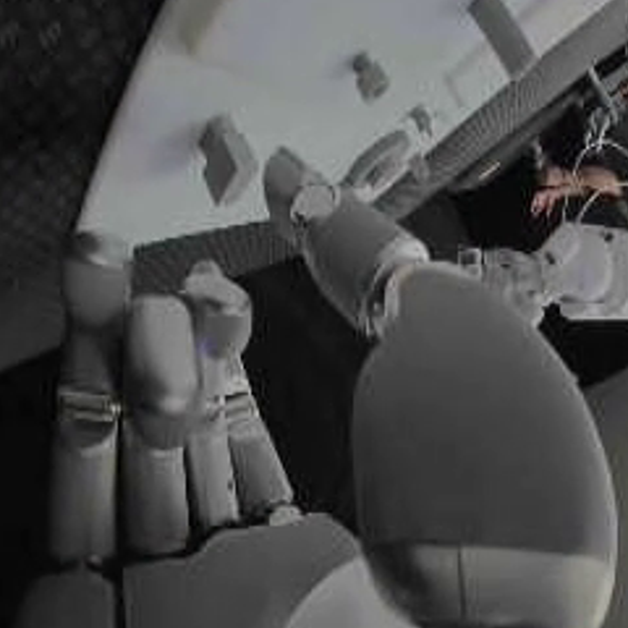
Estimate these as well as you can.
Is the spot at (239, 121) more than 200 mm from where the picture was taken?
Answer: no
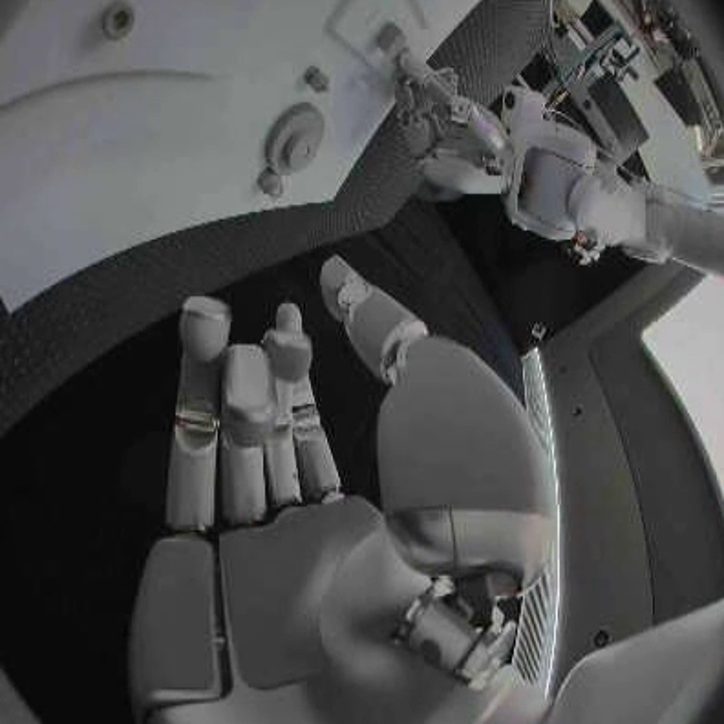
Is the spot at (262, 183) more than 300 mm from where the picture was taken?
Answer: no
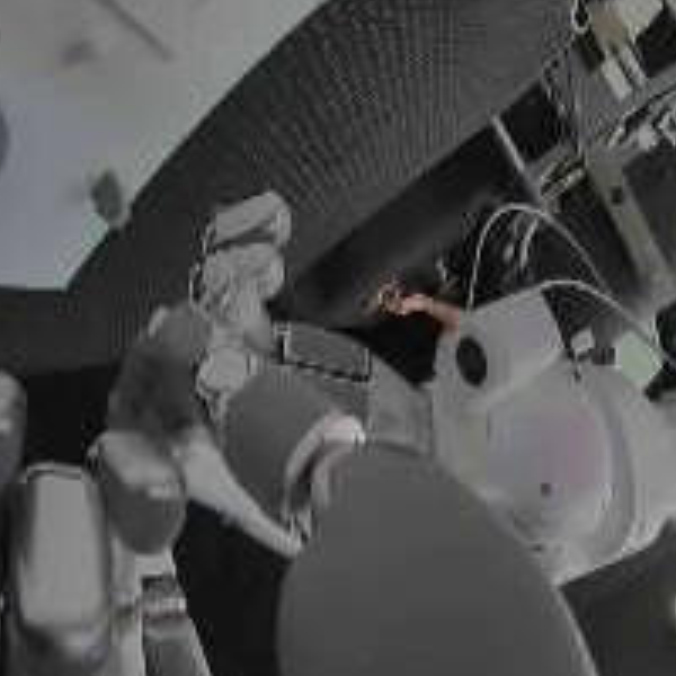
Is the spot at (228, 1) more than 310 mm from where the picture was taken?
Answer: no
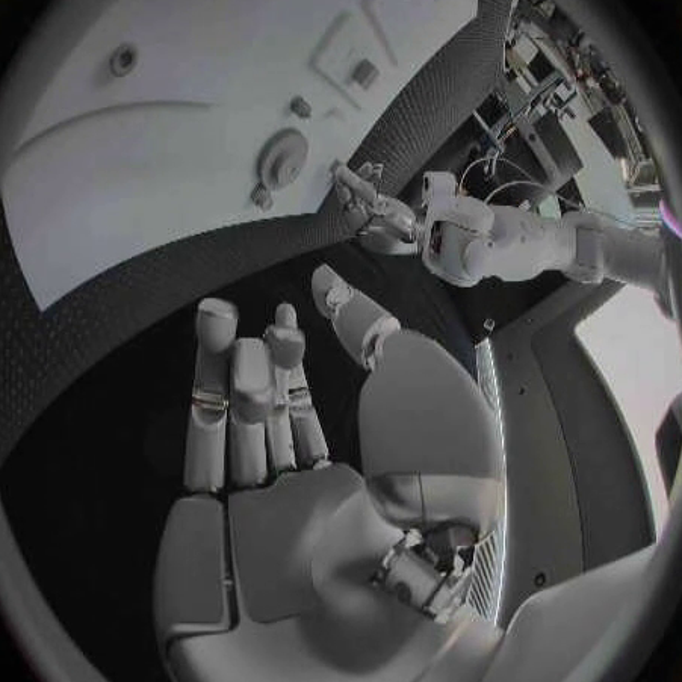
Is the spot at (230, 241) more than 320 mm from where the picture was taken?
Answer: no
